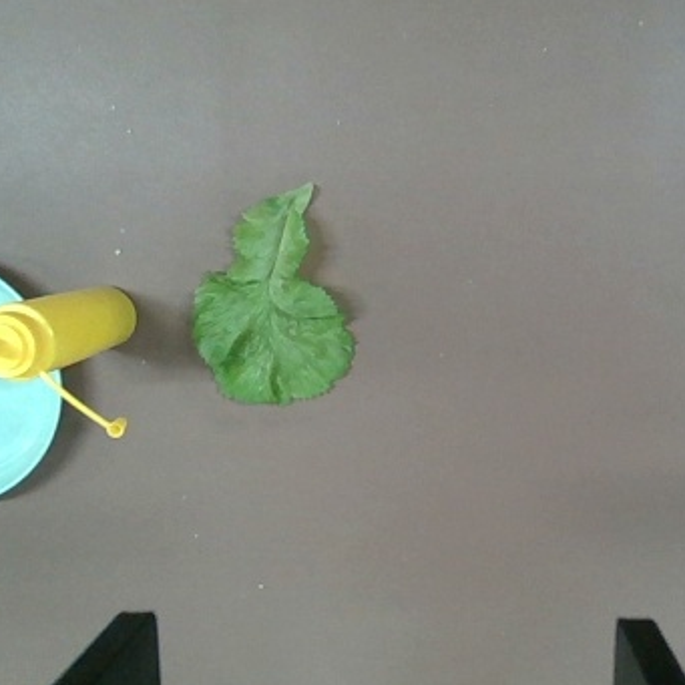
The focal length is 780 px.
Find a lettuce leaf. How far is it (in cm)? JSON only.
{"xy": [274, 308], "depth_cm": 59.0}
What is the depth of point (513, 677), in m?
0.661
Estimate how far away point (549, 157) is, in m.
0.586
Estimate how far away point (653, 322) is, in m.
0.610
